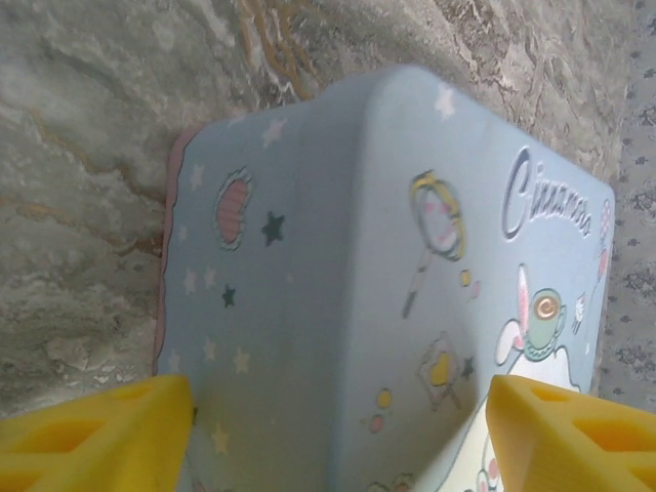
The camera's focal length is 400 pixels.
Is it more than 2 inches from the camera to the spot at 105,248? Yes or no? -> Yes
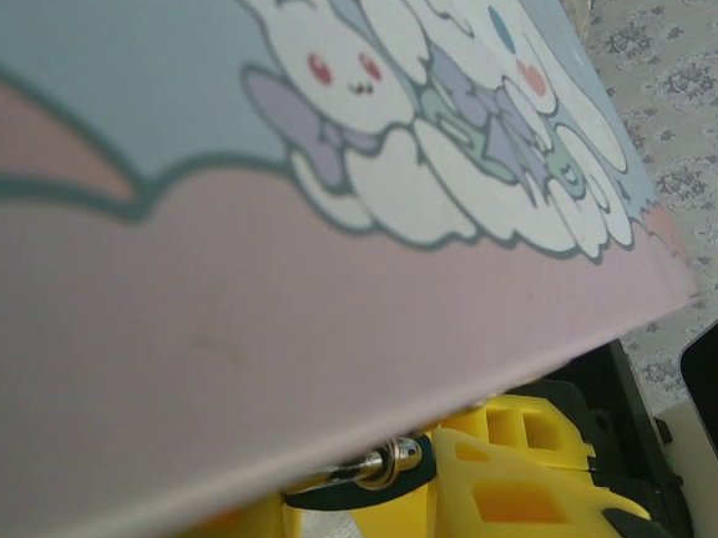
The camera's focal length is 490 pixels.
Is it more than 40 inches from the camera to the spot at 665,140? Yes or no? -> No
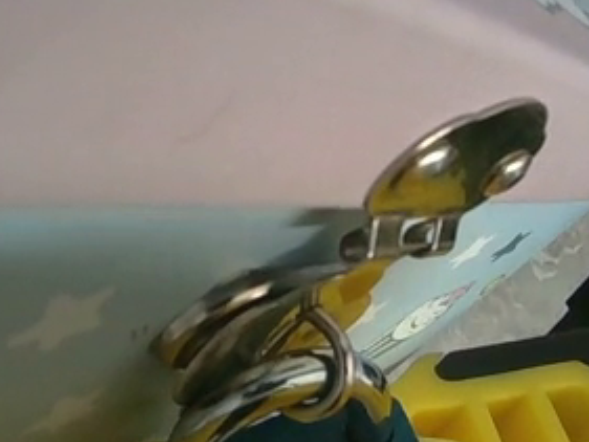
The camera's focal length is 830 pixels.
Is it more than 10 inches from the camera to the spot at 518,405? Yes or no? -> No
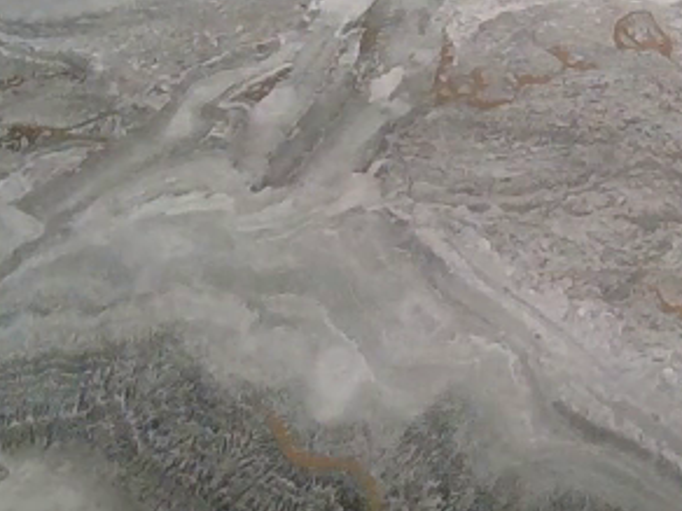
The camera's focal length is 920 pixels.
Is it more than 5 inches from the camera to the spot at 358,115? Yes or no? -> Yes
